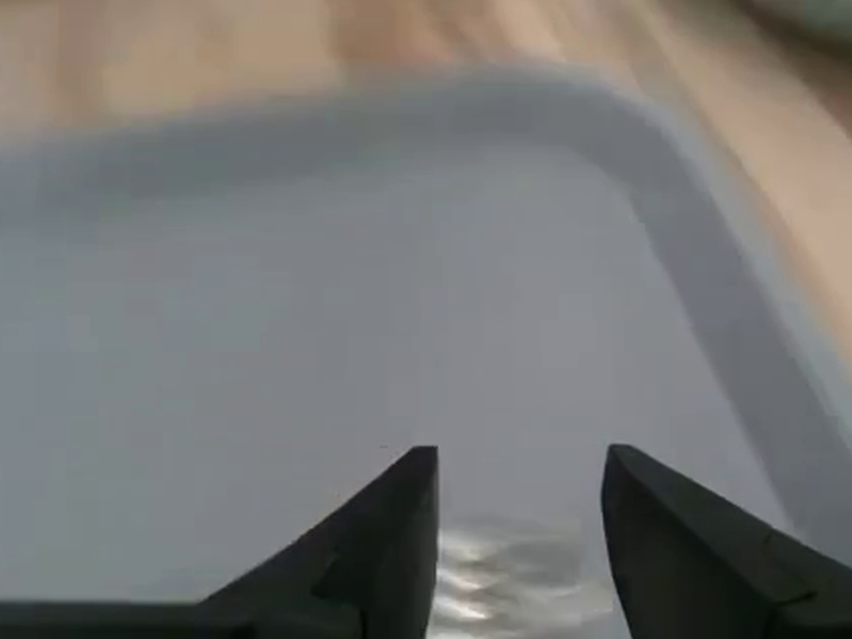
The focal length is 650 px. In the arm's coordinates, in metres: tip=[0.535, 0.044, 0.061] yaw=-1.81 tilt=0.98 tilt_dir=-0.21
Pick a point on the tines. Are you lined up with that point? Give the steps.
Tines: at (501, 581)
Where the gripper would land if lowered straight down: (514, 591)
Offset right in the picture ≈ -0.004 m
Offset up in the picture ≈ 0.002 m
Picture right, in the arm's axes = (cos(yaw), sin(yaw)) = (cos(-1.81), sin(-1.81)) = (-0.237, -0.972)
Picture up, in the arm's axes = (-sin(yaw), cos(yaw)) = (0.972, -0.237)
Move = offset right · picture right + offset up · picture up = -0.004 · (-0.237, -0.972) + 0.002 · (0.972, -0.237) = (0.003, 0.003) m
Goal = tip + move = (0.535, 0.044) + (0.003, 0.003) = (0.538, 0.047) m
Distance to move = √(0.003² + 0.003²) = 0.004 m
Lined up (within 0.02 m)? 0.004 < 0.02, so yes
